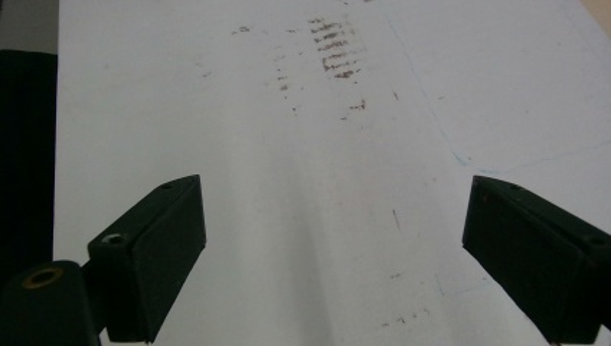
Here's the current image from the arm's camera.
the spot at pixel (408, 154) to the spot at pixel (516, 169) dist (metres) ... 0.086
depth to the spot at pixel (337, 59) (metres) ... 0.279
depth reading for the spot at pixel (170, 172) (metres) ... 0.237
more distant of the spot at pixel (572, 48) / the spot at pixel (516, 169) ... spot at pixel (572, 48)
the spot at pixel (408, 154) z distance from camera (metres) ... 0.248
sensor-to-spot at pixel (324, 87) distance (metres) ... 0.269
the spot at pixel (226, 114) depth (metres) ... 0.256
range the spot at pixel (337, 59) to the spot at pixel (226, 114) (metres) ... 0.110
